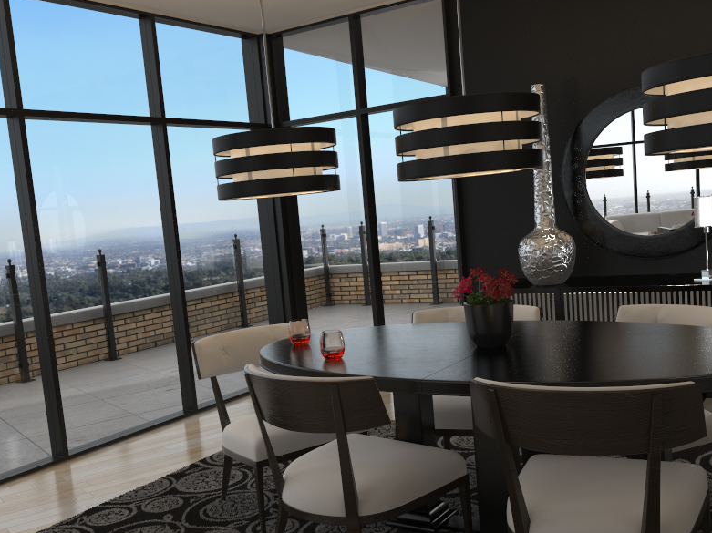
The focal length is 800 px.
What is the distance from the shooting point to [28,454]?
4.51 m

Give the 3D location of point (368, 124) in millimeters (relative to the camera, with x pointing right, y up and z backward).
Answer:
(92, 1046, -6018)

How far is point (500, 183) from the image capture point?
5.54 m

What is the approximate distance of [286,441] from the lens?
10.9 ft

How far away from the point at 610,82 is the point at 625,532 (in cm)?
353

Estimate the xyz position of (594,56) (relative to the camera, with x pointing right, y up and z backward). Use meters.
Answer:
(1.48, 1.30, -5.14)

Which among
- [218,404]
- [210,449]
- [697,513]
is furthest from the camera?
[210,449]

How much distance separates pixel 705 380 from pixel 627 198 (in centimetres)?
296

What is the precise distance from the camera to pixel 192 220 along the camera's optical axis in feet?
18.7

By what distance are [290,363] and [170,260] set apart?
2.70 meters

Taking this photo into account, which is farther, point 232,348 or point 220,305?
point 220,305

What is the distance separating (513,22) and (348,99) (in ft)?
4.38

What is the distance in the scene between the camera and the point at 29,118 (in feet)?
15.2

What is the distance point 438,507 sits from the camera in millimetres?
3281

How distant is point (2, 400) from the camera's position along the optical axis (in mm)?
4386

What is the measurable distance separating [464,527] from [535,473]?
2.33ft

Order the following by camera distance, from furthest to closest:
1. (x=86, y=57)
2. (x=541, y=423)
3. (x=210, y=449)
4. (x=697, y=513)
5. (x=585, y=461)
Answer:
(x=86, y=57) > (x=210, y=449) > (x=585, y=461) > (x=697, y=513) > (x=541, y=423)

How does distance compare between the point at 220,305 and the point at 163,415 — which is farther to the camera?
the point at 220,305

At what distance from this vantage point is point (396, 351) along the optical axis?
10.2ft

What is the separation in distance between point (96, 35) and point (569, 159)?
3089 mm

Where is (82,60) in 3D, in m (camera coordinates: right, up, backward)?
(-1.68, 1.26, -4.96)

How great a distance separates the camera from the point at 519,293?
4.92 m

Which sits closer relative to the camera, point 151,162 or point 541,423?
point 541,423
